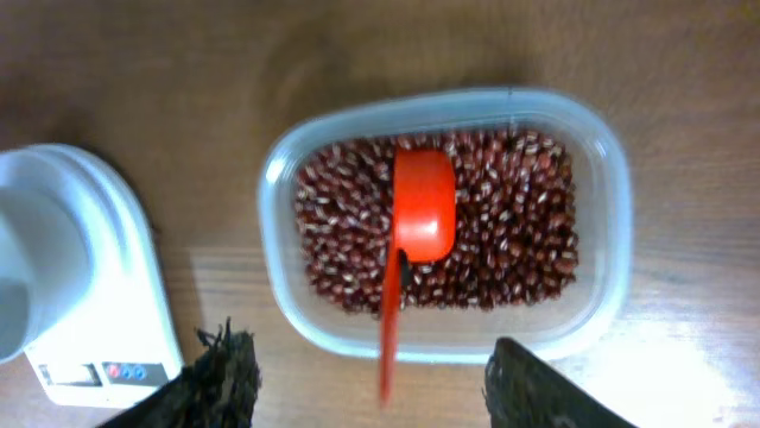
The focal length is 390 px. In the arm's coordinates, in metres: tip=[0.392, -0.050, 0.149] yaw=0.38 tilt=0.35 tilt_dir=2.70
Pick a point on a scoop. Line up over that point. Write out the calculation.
Scoop: pixel (423, 224)
Where the gripper would land: (423, 256)
Gap right in the picture ≈ 0.000 m
Gap up in the picture ≈ 0.016 m
Picture right, in the arm's axes = (cos(yaw), sin(yaw)) = (cos(0.38), sin(0.38)) = (0.929, 0.371)
Picture up, in the arm's axes = (-sin(yaw), cos(yaw)) = (-0.371, 0.929)
Move = gap right × picture right + gap up × picture up = 0.000 × (0.929, 0.371) + 0.016 × (-0.371, 0.929) = (-0.006, 0.015) m
Target = tip + move = (0.392, -0.050) + (-0.006, 0.015) = (0.386, -0.035) m
Distance to move = √((-0.006)² + 0.015²) = 0.016 m
Lined up to begin with (within 0.02 m)? 0.016 < 0.02, so yes
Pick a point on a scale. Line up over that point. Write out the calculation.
Scale: pixel (107, 357)
Where the gripper would land: (423, 256)
Gap right in the picture ≈ -0.263 m
Gap up in the picture ≈ -0.122 m
Picture right, in the arm's axes = (cos(yaw), sin(yaw)) = (cos(0.38), sin(0.38)) = (0.929, 0.371)
Picture up, in the arm's axes = (-sin(yaw), cos(yaw)) = (-0.371, 0.929)
Move = gap right × picture right + gap up × picture up = -0.263 × (0.929, 0.371) + (-0.122) × (-0.371, 0.929) = (-0.199, -0.211) m
Target = tip + move = (0.392, -0.050) + (-0.199, -0.211) = (0.193, -0.261) m
Distance to move = √((-0.199)² + (-0.211)²) = 0.290 m
Lined up to begin with (within 0.02 m)? 0.290 ≥ 0.02, so no
